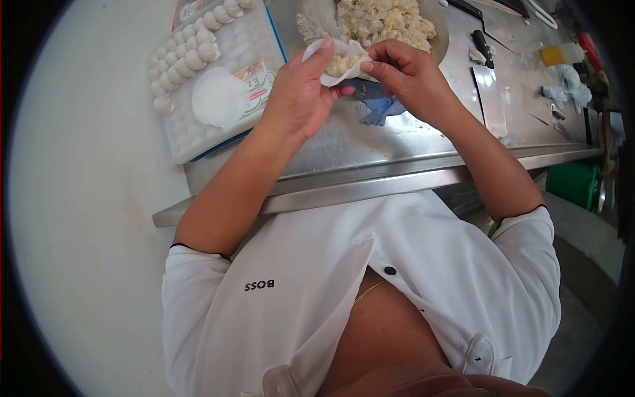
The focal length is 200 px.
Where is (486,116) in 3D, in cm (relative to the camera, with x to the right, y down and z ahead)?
(41.6, -18.8, 35.6)

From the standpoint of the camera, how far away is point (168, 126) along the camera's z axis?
335 millimetres

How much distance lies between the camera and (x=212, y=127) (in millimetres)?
335

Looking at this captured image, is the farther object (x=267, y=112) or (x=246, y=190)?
(x=246, y=190)

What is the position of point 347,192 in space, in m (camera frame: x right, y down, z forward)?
(0.037, 0.002, 0.277)

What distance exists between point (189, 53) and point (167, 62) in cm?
6.9

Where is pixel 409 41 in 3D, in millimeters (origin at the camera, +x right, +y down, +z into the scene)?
(164, -276, 272)

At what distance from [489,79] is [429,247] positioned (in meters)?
0.51

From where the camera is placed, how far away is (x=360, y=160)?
0.41 meters

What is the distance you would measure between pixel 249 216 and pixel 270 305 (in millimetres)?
129

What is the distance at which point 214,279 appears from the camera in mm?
189

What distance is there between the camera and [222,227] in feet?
0.72

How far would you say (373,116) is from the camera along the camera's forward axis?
0.39 metres

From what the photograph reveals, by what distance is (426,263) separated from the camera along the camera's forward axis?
0.16m

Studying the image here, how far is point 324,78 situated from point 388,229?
0.18 m

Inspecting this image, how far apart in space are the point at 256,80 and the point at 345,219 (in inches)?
10.96

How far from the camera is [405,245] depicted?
0.18 metres

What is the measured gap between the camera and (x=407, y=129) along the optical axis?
392 mm

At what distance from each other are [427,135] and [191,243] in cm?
48.0
